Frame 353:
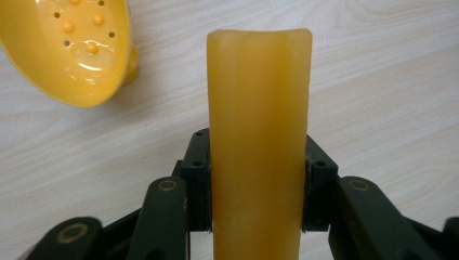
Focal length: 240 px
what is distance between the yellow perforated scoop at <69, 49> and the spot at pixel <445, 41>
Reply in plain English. They're about 352 mm apart.
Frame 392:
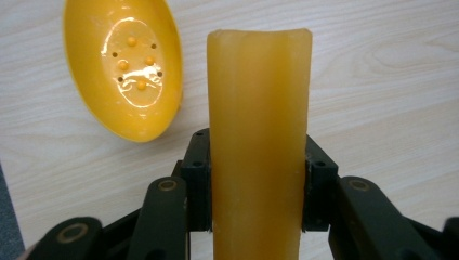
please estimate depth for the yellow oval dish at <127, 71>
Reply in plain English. The yellow oval dish at <127, 71> sits about 191 mm away.
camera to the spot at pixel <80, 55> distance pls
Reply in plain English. 168 mm or so.
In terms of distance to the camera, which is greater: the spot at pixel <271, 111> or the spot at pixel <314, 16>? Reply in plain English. The farther one is the spot at pixel <314, 16>.
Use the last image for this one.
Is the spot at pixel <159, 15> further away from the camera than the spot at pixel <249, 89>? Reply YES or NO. YES
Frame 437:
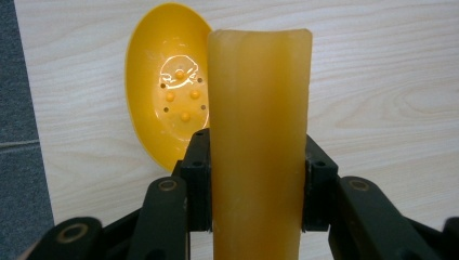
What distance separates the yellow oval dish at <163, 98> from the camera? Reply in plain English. Looks like 200 mm.
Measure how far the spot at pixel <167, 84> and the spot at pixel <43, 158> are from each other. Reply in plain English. Close to 132 mm.
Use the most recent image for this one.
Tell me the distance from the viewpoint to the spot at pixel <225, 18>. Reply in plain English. Approximately 230 mm.
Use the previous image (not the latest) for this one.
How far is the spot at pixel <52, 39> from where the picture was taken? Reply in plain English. It's 204 mm away.
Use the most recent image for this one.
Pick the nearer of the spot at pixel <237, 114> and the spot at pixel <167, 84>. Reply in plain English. The spot at pixel <237, 114>, it seems.
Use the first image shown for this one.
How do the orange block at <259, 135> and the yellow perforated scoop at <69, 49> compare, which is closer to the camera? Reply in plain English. I'd say the orange block.
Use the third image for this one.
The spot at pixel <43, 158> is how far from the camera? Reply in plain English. Approximately 210 mm.
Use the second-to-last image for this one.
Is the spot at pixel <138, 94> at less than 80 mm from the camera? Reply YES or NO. NO
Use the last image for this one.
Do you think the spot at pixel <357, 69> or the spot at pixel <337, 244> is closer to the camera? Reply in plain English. That would be the spot at pixel <337, 244>.
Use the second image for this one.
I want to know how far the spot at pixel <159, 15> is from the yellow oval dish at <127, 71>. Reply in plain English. 51 mm or so.
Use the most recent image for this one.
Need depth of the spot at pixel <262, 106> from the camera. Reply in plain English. The camera is 70 mm from the spot at pixel <262, 106>.
